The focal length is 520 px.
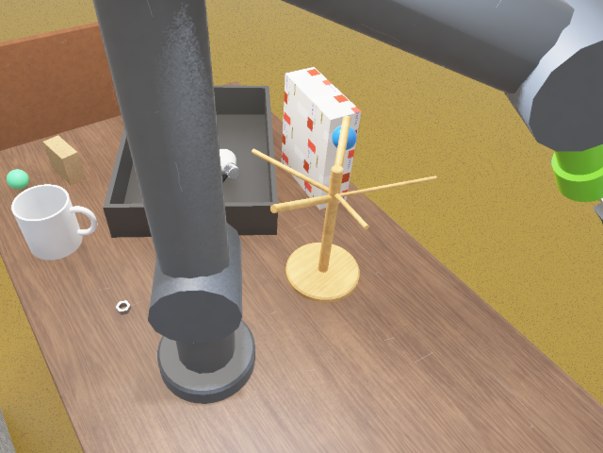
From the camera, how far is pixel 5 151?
3.571 ft

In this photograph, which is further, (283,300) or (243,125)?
(243,125)

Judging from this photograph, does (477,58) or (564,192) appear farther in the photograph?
(564,192)

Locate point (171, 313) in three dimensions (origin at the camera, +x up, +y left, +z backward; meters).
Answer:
(-0.099, 0.148, -0.591)

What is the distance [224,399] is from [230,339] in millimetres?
98

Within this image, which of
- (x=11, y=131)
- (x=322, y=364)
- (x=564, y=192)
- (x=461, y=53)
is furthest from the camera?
(x=11, y=131)

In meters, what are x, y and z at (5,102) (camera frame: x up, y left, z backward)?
(0.304, 0.726, -1.271)

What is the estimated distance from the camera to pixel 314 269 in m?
0.90

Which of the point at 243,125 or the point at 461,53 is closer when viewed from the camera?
the point at 461,53

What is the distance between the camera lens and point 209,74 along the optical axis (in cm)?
43.4

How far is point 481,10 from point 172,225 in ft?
1.09

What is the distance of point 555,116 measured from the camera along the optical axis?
425 millimetres

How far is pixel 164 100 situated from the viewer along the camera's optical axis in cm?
41.5

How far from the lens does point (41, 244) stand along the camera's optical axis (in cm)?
86.7

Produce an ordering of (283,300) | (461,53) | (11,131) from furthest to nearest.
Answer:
(11,131) > (283,300) > (461,53)

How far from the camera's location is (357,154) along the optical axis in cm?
261.2

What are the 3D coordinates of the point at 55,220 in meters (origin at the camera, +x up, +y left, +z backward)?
(0.010, 0.401, -0.843)

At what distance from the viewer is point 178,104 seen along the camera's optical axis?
42.1 centimetres

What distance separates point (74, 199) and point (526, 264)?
71.21 inches

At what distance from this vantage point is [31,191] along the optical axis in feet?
2.89

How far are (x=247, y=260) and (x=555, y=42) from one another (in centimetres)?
63.1

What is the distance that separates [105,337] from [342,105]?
54.4 cm

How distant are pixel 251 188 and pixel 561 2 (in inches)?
28.32
